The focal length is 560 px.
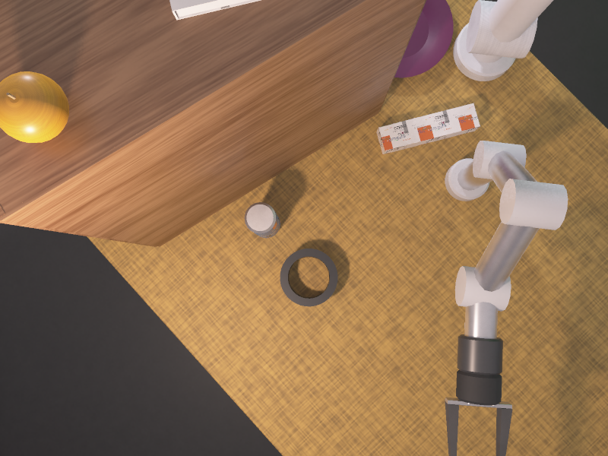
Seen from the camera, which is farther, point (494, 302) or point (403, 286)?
point (403, 286)

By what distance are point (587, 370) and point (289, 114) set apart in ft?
2.442

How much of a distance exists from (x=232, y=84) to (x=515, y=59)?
0.751 m

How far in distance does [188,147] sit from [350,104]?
341 millimetres

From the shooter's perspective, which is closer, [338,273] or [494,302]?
[494,302]

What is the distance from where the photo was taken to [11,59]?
53.4 cm

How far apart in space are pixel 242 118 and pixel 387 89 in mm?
372

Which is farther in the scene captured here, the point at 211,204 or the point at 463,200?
the point at 463,200

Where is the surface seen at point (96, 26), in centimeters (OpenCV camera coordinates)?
(-19.8, -19.3, 53.5)

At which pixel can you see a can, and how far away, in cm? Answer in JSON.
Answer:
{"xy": [262, 220], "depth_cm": 93.2}

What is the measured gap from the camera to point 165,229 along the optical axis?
3.125ft

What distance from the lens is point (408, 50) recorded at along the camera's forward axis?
1.084 metres

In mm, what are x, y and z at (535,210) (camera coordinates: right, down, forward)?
(283, -21, 684)

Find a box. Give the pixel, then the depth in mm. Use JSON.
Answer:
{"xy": [428, 128], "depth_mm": 1038}

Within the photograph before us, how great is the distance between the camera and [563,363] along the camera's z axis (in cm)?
103.8

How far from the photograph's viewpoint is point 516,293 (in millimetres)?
1049

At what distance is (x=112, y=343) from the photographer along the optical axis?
5.490 ft

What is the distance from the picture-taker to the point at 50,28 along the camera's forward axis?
1.758ft

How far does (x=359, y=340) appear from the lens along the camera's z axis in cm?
104.7
